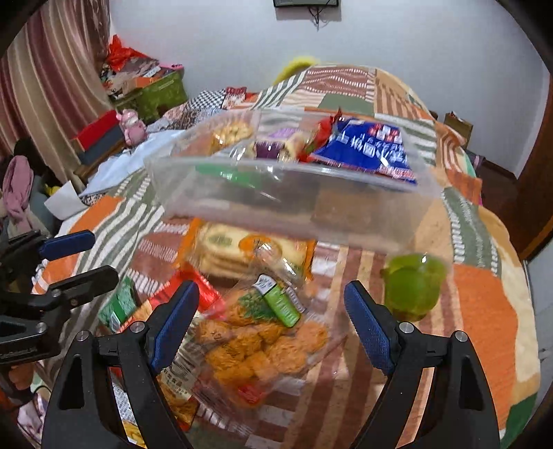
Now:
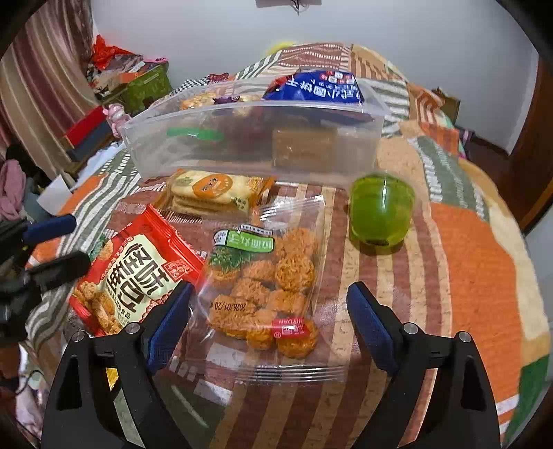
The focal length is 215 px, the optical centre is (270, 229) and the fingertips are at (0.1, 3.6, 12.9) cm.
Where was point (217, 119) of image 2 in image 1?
[259, 171]
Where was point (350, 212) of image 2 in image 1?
[386, 279]
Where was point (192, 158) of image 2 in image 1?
[223, 198]
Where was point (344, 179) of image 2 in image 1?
[382, 241]
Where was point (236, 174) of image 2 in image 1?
[278, 234]
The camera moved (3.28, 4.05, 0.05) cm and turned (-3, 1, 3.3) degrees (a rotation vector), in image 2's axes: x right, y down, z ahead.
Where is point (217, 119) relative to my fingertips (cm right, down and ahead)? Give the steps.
Match in image 1: (259, 171)
Lens distortion: too large to triangulate
Estimated depth ≈ 14.9 cm
Right of the camera ≈ -4.2 cm
Down from the camera ≈ -8.6 cm
Offset = (right, down, depth) - fingertips = (-4.2, -8.6, 14.9) - (0.1, 3.6, 12.9) = (-4.3, -12.2, 2.0) cm
Between the fingers? no
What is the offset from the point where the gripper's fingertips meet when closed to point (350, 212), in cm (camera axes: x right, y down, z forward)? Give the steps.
Match in image 1: (386, 279)
Lens distortion: too large to triangulate
Estimated depth ≈ 14.2 cm
Right of the camera ≈ 5.6 cm
Down from the camera ≈ -1.1 cm
Offset = (right, down, depth) - fingertips = (5.6, -1.1, 14.2) - (0.1, 3.6, 12.9) = (5.5, -4.7, 1.3) cm
Between the fingers? no
